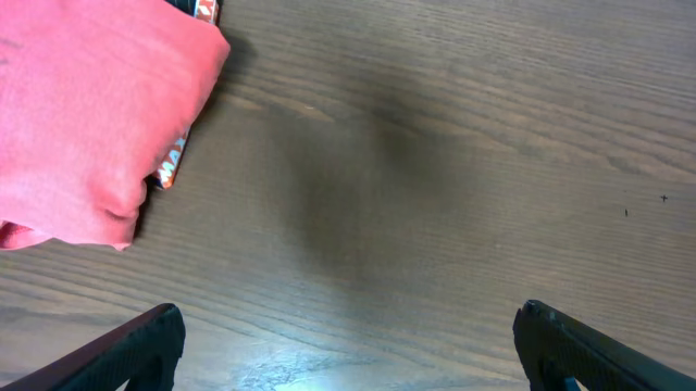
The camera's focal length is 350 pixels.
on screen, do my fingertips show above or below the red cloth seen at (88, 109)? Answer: Below.
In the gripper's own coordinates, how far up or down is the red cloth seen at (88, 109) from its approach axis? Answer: 2.4 centimetres up.
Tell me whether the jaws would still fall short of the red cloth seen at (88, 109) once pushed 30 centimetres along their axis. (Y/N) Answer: N.
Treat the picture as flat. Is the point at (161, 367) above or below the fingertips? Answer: Below.
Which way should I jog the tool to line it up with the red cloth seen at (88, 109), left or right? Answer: Left.
